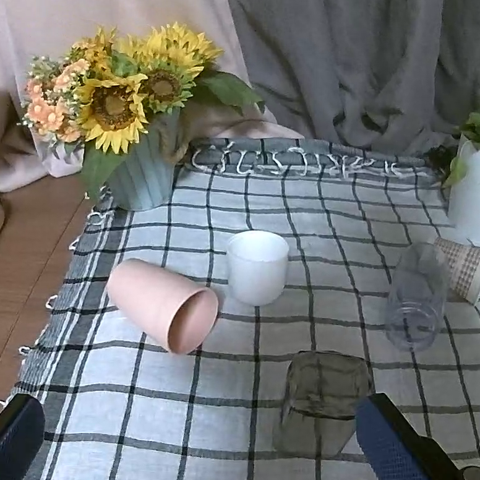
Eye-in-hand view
Horizontal move in the image needed to bring the pink cup at (167,305) to the white cup at (257,255): right.
The checked cloth at (158,467), compared to the white cup at (257,255), appears on the left side in the image.
Looking at the image, the checked cloth at (158,467) is positioned relative to the white cup at (257,255) in this vertical direction: down.
The checked cloth at (158,467) is the target; the vertical direction the pink cup at (167,305) needs to travel in the image is down.
